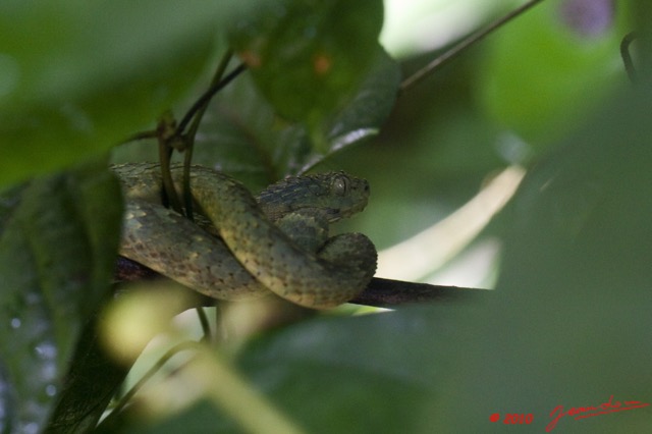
Q: The branch at [369, 296] width?
A: 0.9 cm.
Q: Please report the distance between the lens and the branch at [369, 296].
A: 34.7 cm.
